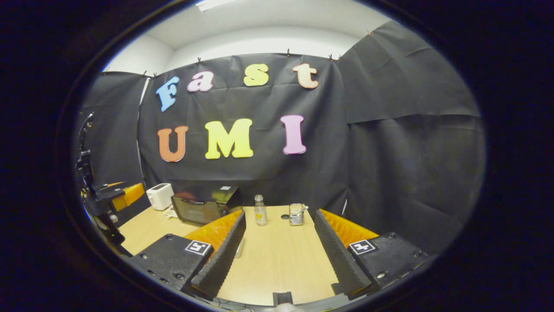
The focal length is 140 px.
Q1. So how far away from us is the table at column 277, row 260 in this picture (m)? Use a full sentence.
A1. The camera depth at the table at column 277, row 260 is 0.379 m.

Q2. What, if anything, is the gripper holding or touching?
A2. The gripper does not appear to be holding anything between its open jaws.

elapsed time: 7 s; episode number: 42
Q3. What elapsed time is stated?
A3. The stated elapsed time is 7 seconds.

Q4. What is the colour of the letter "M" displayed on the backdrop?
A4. Yellow

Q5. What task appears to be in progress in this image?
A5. Approaching small containers on a table

